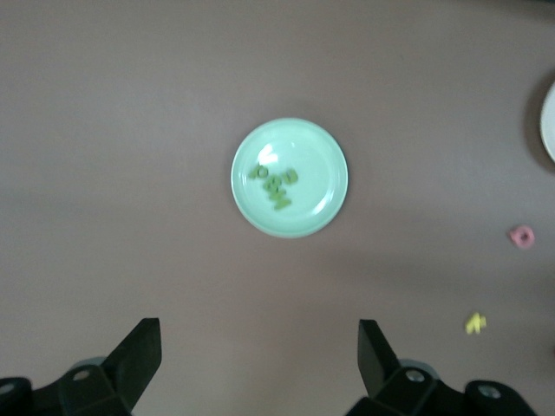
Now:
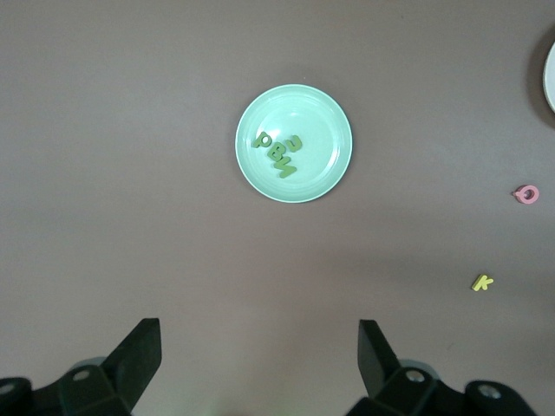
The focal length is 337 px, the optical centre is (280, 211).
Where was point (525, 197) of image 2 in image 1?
[521, 239]
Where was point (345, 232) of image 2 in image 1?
[338, 266]
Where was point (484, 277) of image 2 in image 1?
[477, 317]
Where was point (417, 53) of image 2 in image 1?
[416, 92]
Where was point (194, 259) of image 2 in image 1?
[186, 286]
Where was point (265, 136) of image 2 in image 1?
[262, 168]
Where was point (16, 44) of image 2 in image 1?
[19, 68]
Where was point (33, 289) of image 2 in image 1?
[22, 309]
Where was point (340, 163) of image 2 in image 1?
[335, 200]
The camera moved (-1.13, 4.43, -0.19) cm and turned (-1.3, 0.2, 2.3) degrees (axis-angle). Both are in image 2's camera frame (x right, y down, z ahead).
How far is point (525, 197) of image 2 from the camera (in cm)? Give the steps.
Same point in image 1: (521, 239)
Lens distortion: small
Corrected for the turn = (521, 239) rotated by (1.3, -0.2, -2.3) degrees = (520, 222)
Parallax in y = 222 − 197 = 25 px
Pixels from centre = 222 − 211 = 11 px
Depth = (focal length × move down − pixels from centre × move ahead) ÷ parallax = (337 × 4.43 − 11 × (-0.19)) ÷ 25 = (1492.91 − (-2.09)) ÷ 25 = 1495 ÷ 25 = 59.8 cm
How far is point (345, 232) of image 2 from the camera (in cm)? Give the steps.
Same point in image 1: (338, 266)
Lens distortion: small
Corrected for the turn = (338, 266) rotated by (1.3, -0.2, -2.3) degrees = (339, 256)
Parallax in y = 256 − 232 = 24 px
Pixels from centre = 256 − 211 = 45 px
Depth = (focal length × move down − pixels from centre × move ahead) ÷ parallax = (337 × 4.43 − 45 × (-0.19)) ÷ 24 = (1492.91 − (-8.55)) ÷ 24 = 1501.46 ÷ 24 = 62.6 cm
